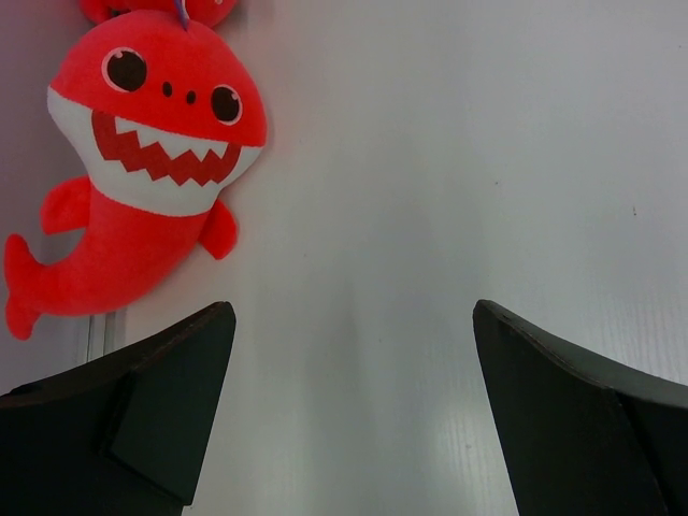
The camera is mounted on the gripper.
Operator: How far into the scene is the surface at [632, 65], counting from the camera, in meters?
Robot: 0.278
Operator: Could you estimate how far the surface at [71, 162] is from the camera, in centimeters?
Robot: 34.5
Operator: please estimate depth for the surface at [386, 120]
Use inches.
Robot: 11.8
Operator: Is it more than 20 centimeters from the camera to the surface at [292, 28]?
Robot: yes
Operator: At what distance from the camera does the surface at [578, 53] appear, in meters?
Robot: 0.286
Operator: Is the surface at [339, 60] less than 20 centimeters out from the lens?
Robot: no
